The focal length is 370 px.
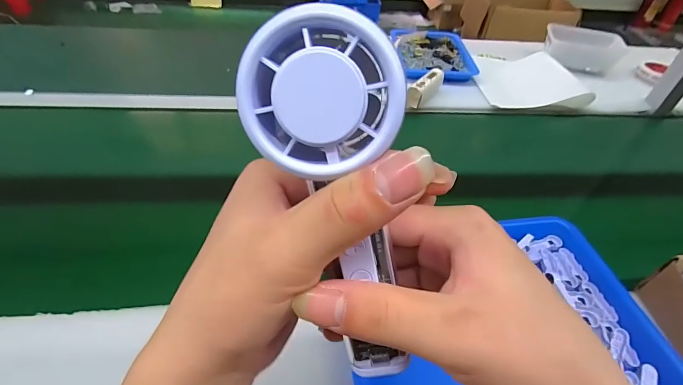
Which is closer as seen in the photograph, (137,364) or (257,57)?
(257,57)

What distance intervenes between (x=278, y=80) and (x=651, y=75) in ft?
3.657

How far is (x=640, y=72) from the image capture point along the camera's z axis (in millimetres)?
915

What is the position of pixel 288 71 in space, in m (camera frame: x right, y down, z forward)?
(-0.017, -0.040, 0.121)

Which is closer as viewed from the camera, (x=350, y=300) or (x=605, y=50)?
(x=350, y=300)

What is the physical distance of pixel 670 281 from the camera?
1.348 ft

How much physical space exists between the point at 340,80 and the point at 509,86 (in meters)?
0.920

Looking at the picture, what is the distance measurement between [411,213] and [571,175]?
101.6cm

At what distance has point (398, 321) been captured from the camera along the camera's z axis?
138mm

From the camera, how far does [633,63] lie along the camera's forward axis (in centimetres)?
93.9

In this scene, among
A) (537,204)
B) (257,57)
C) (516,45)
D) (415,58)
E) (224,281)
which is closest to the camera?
(257,57)

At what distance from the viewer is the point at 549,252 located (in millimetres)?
485

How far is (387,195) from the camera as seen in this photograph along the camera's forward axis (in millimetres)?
123

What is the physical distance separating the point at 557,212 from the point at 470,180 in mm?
265

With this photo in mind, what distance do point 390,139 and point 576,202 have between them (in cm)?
111.1

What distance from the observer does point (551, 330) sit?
147 millimetres

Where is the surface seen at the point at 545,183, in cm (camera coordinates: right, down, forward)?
(58.7, -2.6, 106.0)

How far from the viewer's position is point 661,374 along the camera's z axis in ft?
1.228

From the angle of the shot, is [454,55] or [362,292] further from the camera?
[454,55]

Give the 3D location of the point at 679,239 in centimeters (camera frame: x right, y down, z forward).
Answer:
(95.1, 13.2, 103.5)

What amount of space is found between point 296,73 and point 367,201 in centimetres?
4.9

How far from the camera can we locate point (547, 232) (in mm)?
501

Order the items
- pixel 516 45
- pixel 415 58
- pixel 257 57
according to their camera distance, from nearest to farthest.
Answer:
pixel 257 57, pixel 415 58, pixel 516 45
